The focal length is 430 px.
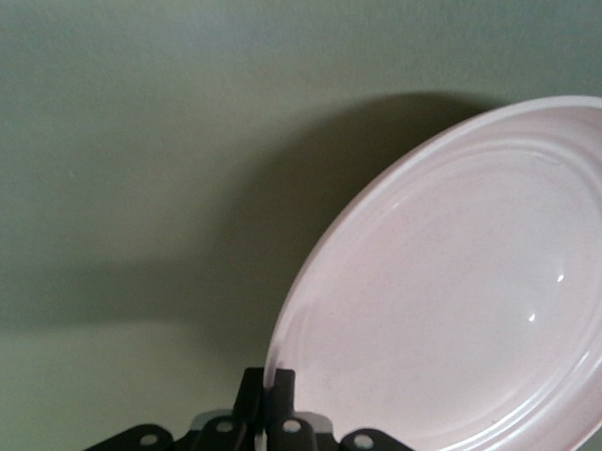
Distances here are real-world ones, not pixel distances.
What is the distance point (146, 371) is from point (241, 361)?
0.168ft

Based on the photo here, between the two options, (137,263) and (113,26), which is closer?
(113,26)

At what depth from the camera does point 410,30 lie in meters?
0.164

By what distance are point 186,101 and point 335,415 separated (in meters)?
0.142

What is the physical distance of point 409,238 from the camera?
166 mm

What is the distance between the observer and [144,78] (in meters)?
0.160

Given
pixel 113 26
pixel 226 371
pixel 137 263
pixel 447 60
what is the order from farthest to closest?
pixel 226 371 > pixel 137 263 > pixel 447 60 > pixel 113 26

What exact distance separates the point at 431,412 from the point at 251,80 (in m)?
0.170

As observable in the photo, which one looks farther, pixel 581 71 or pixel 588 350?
pixel 588 350

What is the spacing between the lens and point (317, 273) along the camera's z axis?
151 millimetres

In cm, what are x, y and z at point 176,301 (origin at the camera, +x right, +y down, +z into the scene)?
(-6.1, 3.7, 20.9)

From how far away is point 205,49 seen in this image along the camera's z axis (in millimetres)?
158

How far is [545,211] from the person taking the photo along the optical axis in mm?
175

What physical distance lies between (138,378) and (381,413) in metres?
0.131

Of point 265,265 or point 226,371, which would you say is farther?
point 226,371

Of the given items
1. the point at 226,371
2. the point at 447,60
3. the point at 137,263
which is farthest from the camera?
the point at 226,371

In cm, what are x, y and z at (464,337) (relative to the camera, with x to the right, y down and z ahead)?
(7.4, 5.1, 19.4)

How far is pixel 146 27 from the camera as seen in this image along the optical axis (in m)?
0.152

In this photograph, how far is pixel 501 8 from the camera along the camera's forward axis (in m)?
0.164

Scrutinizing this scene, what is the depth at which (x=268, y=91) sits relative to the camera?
168 millimetres

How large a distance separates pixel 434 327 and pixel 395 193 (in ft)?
0.238

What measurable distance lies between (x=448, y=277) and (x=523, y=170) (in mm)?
50

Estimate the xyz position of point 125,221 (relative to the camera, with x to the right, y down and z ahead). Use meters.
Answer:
(-0.076, -0.002, 0.185)
